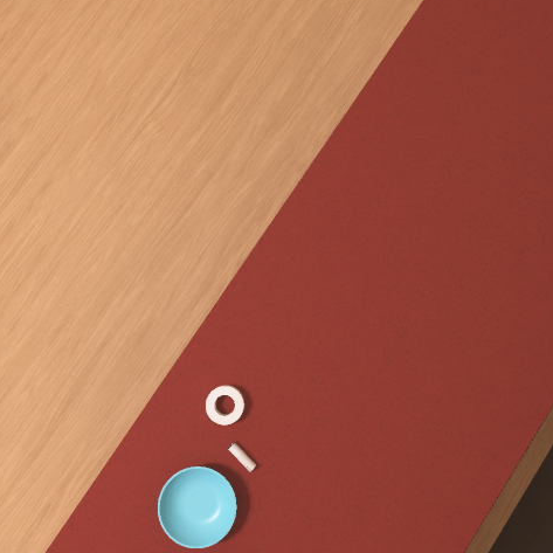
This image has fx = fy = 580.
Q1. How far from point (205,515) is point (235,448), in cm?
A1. roughly 11.2 cm

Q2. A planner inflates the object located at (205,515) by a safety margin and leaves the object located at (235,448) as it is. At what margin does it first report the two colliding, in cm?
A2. roughly 3.4 cm

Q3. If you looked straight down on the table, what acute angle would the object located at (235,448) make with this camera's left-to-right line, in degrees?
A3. roughly 45°

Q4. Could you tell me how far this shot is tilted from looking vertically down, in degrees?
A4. roughly 6°

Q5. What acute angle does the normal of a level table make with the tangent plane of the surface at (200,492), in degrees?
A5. roughly 90°

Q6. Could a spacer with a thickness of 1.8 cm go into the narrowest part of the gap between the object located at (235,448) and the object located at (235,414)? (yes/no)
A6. yes

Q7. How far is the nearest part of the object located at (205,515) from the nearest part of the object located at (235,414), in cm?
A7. roughly 6.6 cm

